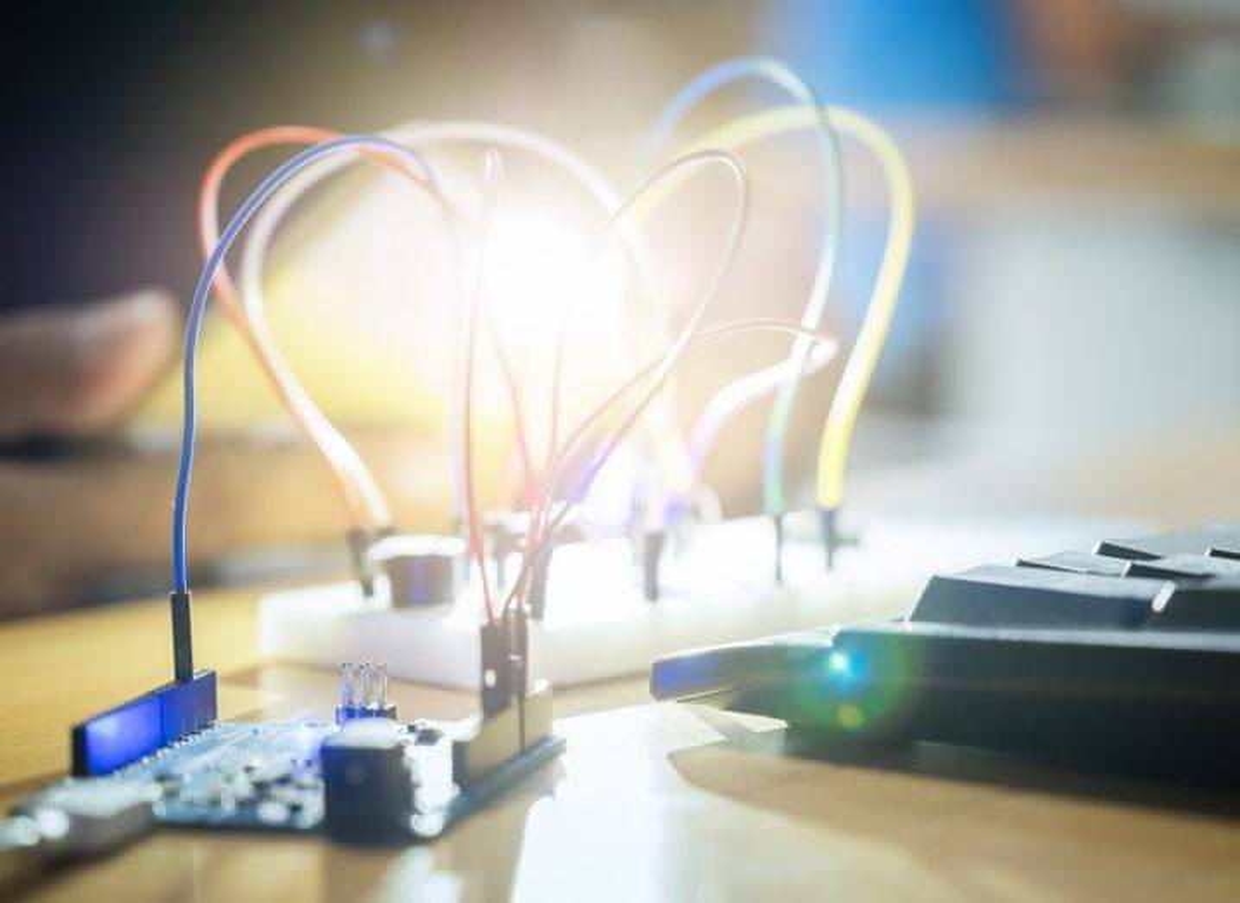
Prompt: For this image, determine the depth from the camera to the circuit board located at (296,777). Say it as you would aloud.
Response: twenty-four centimetres

